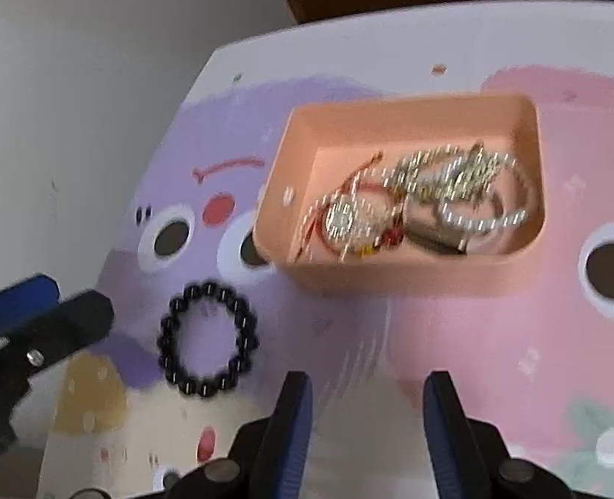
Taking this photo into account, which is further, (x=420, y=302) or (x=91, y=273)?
(x=91, y=273)

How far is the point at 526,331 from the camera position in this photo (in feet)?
0.758

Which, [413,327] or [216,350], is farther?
[216,350]

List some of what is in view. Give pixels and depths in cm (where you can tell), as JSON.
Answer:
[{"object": "tray", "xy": [408, 278], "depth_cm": 24.9}, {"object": "bracelet", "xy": [165, 340]}]

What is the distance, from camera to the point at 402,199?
0.292 meters

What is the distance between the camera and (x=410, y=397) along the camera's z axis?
9.51 inches

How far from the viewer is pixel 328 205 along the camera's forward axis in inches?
12.80

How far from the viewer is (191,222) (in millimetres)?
390

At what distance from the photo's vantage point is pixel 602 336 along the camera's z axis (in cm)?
20.9

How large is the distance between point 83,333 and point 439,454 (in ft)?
0.409

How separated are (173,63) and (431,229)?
105.2 cm

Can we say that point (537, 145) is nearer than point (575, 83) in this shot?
Yes

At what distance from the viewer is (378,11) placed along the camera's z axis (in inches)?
58.63

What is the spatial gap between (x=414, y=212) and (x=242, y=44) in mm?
370

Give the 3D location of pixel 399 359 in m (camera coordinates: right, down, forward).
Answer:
(0.053, 0.064, 0.256)

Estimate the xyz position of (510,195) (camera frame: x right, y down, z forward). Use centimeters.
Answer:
(13.1, -3.6, 27.2)

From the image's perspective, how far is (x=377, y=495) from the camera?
221 millimetres

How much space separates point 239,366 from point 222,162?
20.5cm
